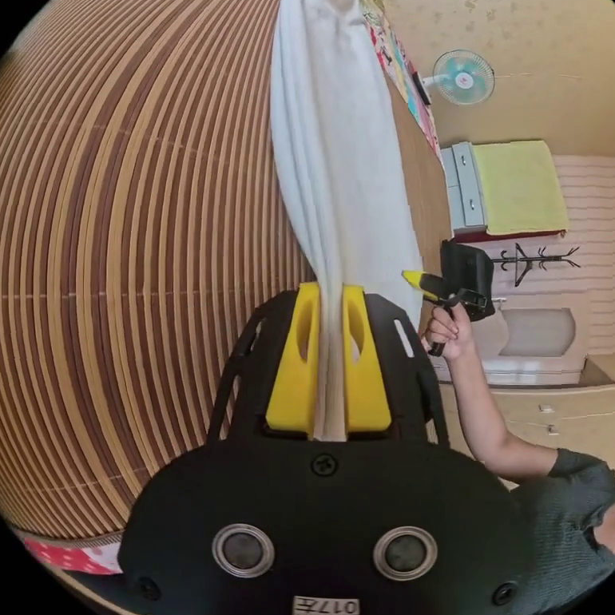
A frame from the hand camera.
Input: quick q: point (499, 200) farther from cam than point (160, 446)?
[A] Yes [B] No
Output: A
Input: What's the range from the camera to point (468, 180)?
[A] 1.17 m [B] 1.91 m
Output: B
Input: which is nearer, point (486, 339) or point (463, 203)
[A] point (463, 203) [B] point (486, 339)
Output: A
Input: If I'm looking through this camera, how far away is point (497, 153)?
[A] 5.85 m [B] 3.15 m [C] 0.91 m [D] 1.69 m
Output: D
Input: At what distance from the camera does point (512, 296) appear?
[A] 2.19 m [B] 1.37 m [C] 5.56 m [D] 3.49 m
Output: A
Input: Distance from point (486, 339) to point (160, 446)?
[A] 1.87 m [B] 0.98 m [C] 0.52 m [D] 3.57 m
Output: D
